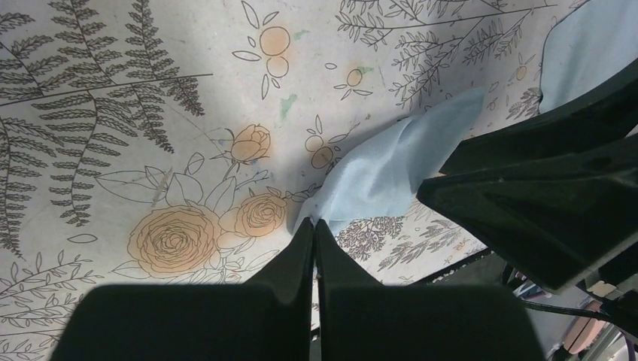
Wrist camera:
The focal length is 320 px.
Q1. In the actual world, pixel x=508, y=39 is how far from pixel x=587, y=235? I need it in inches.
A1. 4.7in

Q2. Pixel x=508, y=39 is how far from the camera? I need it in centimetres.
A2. 19.0cm

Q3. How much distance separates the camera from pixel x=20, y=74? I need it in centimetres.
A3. 9.7cm

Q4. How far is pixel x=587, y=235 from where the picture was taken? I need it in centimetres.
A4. 13.8cm

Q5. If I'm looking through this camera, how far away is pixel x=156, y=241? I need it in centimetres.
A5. 14.4cm

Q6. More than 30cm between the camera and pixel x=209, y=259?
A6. no

